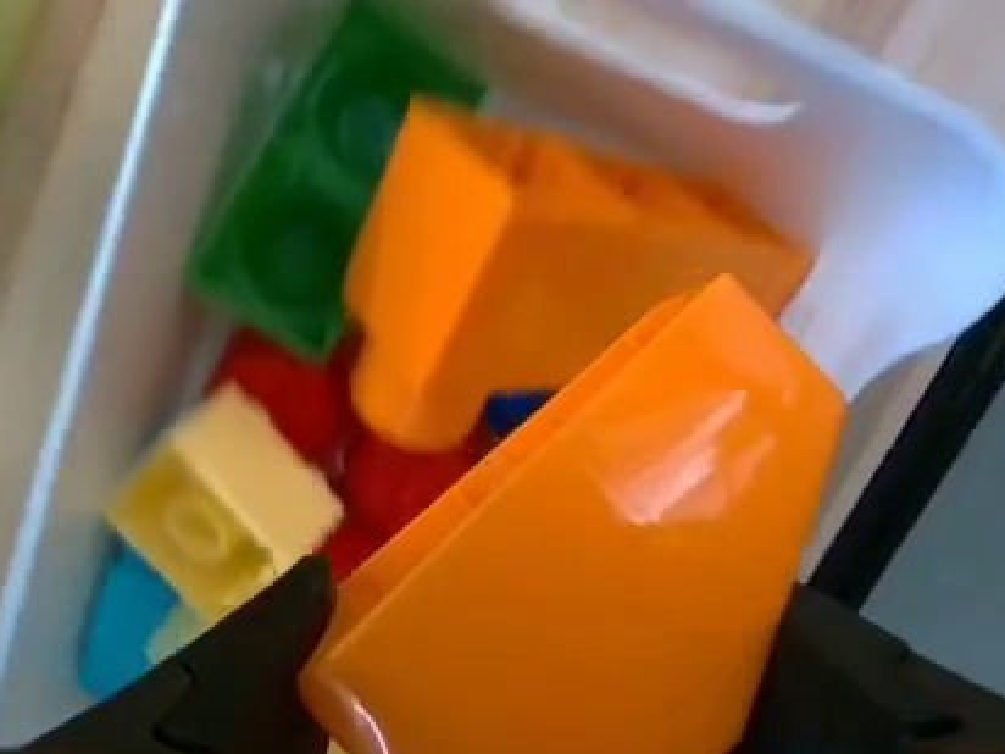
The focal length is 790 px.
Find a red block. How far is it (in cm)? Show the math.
Pixel: (296, 389)
Edges: (224, 357), (355, 422)
Span in pixels = √((355 − 224)² + (422 − 357)²) = 146 px
True span ≈ 2.9 cm
Distance = focal length × true span ÷ span in pixels = 790 × 2.9 ÷ 146 = 15.7 cm
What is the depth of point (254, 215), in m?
0.146
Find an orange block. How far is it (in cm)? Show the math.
Pixel: (540, 660)
Edges: (486, 457), (741, 730)
Span in pixels = √((741 − 486)² + (730 − 457)²) = 374 px
True span ≈ 3.9 cm
Distance = focal length × true span ÷ span in pixels = 790 × 3.9 ÷ 374 = 8.2 cm
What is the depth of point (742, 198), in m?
0.161
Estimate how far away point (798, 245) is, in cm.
16.2
